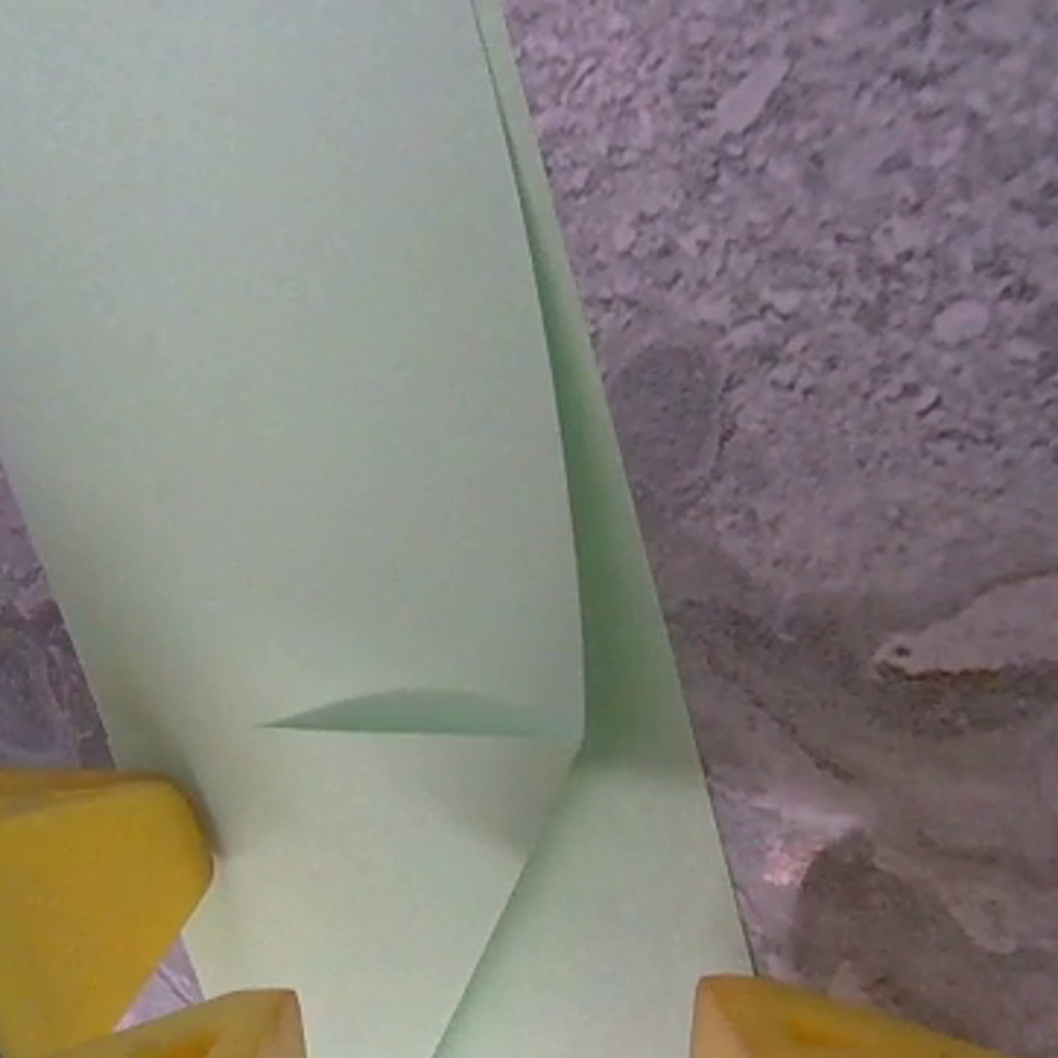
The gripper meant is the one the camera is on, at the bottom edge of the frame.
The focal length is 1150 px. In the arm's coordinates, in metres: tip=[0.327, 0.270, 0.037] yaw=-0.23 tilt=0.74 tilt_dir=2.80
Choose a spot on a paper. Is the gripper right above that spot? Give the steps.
Paper: pixel (208, 153)
Going straight down, the gripper lands at: (642, 924)
Error right in the picture ≈ -0.051 m
Error up in the picture ≈ 0.069 m
Picture right, in the arm's axes = (cos(yaw), sin(yaw)) = (cos(-0.23), sin(-0.23)) = (0.974, -0.228)
Picture up, in the arm's axes = (-sin(yaw), cos(yaw)) = (0.228, 0.974)
Move = error right * picture right + error up * picture up = -0.051 * (0.974, -0.228) + 0.069 * (0.228, 0.974) = (-0.034, 0.079) m
Goal = tip + move = (0.327, 0.270) + (-0.034, 0.079) = (0.293, 0.349) m
Distance to move = sqrt((-0.034)^2 + 0.079^2) = 0.086 m
Lined up (within 0.02 m)? 0.086 >= 0.02, so no
